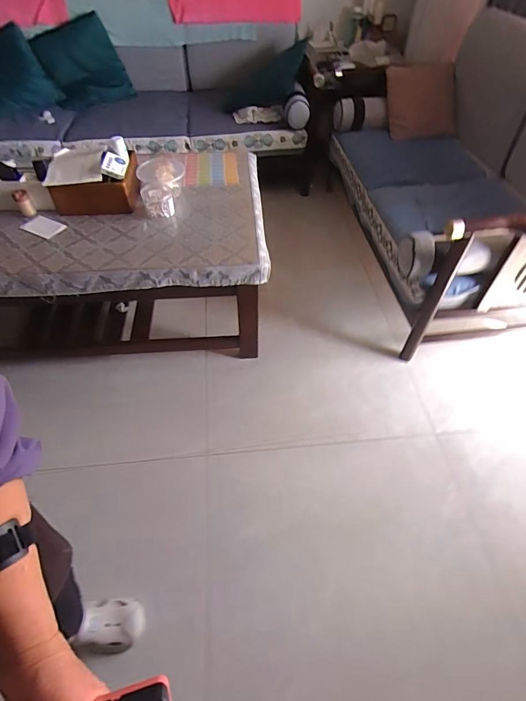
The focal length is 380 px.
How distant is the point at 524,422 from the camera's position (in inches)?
48.07

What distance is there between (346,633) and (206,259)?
1.016 metres

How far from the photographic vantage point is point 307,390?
1295 mm

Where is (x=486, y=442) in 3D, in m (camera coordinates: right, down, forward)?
(0.705, 0.290, 1.184)

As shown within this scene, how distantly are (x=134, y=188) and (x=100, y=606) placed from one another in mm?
1180

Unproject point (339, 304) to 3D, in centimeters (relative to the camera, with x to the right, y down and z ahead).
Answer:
(33.2, -20.0, 162.1)

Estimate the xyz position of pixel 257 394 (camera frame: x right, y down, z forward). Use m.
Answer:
(-0.019, 0.152, 1.295)

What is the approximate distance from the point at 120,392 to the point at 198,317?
39.6 centimetres

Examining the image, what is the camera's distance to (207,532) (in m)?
1.045

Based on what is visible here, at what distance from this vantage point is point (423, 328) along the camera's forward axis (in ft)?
4.152

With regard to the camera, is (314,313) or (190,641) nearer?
(190,641)

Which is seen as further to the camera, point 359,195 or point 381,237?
point 359,195

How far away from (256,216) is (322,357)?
0.543 meters

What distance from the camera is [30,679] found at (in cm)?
30.1

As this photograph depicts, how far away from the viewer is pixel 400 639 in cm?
87.1

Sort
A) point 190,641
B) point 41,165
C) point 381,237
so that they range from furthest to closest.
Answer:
point 381,237 → point 41,165 → point 190,641

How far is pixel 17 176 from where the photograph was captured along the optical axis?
1.217 metres

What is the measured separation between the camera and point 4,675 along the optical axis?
0.996ft

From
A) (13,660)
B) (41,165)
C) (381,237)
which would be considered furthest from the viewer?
(381,237)

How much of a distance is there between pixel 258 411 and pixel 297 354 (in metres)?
0.272

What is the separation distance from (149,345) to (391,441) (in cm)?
89.4

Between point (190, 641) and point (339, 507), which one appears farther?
point (339, 507)

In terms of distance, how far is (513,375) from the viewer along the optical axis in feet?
4.246
